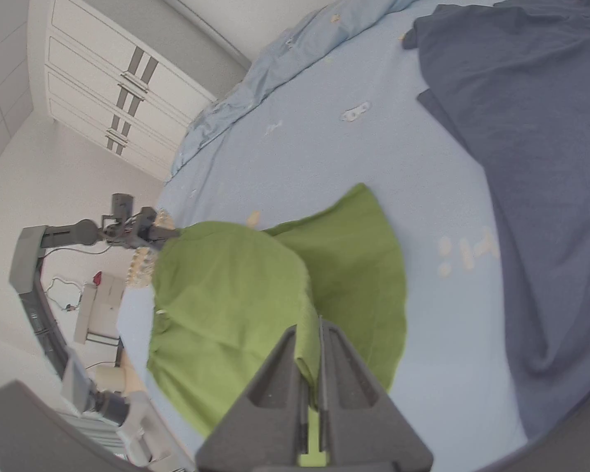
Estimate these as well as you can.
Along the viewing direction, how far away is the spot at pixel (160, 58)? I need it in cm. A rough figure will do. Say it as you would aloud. Ninety-one centimetres
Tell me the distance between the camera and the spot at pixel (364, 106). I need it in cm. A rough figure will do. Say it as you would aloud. Twenty-seven centimetres
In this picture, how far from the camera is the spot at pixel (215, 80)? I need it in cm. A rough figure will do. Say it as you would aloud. One hundred nineteen centimetres
